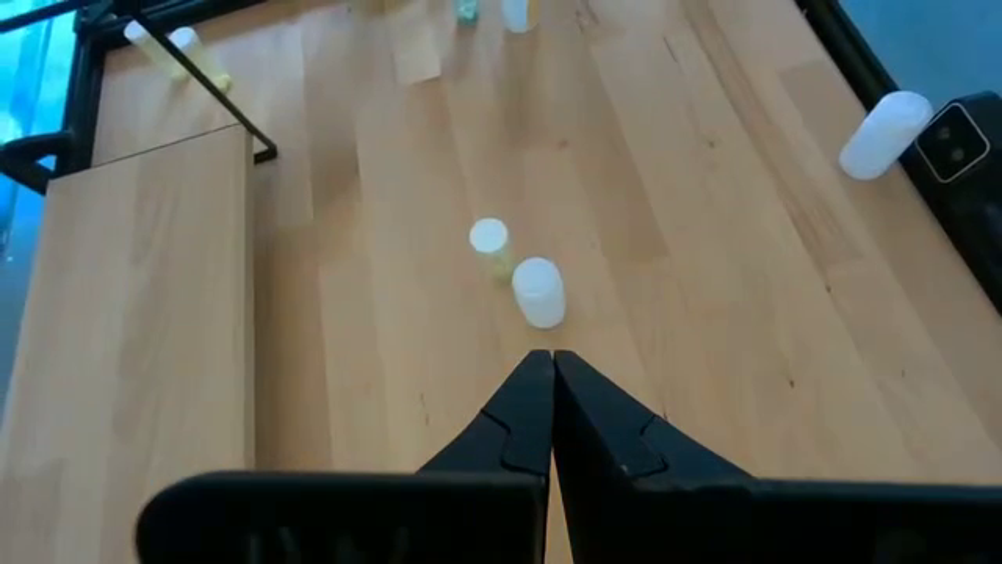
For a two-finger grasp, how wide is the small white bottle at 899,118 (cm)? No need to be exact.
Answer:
Best guess: 3 cm.
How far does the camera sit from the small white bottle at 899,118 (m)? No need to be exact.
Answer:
The camera is 0.33 m from the small white bottle at 899,118.
